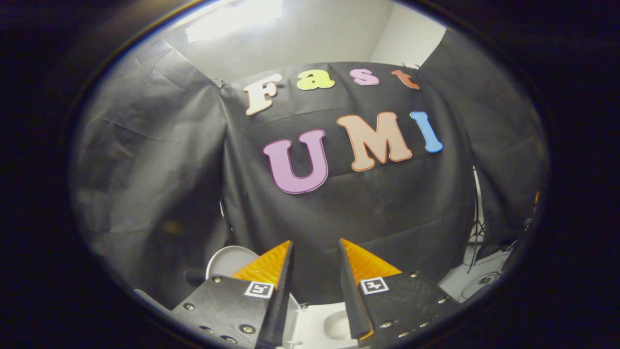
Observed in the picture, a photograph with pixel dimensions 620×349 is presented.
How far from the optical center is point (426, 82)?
0.791 meters

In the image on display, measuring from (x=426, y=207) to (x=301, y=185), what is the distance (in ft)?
2.148

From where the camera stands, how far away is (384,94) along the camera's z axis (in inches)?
30.69

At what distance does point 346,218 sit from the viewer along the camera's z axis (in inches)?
27.09

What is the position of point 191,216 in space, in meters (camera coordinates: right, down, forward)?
(-0.480, 0.163, 0.471)

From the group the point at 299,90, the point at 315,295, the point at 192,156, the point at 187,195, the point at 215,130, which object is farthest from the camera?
the point at 299,90

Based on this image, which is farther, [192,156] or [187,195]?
[192,156]

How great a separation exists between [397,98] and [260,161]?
93.8 cm

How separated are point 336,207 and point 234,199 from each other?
49.3 centimetres

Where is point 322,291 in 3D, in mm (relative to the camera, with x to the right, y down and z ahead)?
(45, 645, 616)

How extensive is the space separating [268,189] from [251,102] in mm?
644

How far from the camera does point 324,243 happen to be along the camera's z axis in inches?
26.50

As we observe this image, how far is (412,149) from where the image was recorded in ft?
2.334

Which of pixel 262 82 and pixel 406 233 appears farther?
pixel 262 82

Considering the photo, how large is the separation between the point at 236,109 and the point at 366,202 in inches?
38.74

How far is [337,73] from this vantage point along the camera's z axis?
837 millimetres

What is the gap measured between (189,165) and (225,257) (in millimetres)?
463

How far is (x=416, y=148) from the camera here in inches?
27.96

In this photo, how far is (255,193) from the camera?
745 mm

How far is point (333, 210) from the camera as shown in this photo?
0.700 m

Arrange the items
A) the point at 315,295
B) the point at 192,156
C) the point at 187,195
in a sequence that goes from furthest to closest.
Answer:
the point at 315,295 > the point at 192,156 > the point at 187,195

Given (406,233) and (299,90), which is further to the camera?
(299,90)

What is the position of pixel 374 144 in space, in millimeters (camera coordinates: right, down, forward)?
(299, -205, 718)
